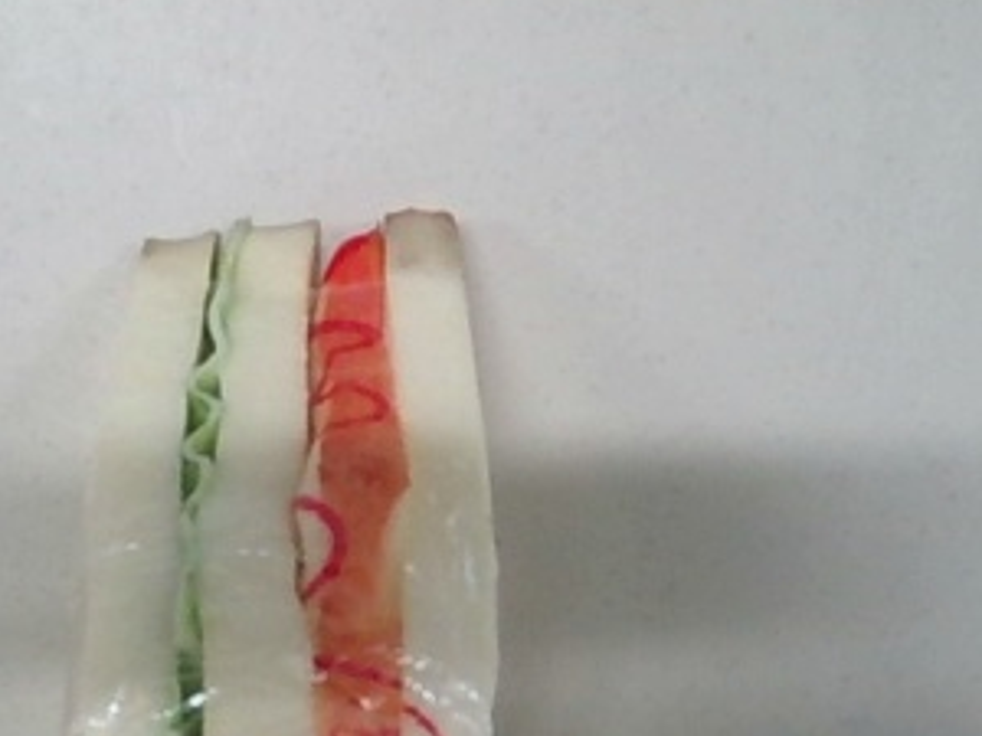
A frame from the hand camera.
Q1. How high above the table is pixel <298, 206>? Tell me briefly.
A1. Its height is 0.0 cm.

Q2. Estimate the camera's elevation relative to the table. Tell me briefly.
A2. It's 20.4 cm up.

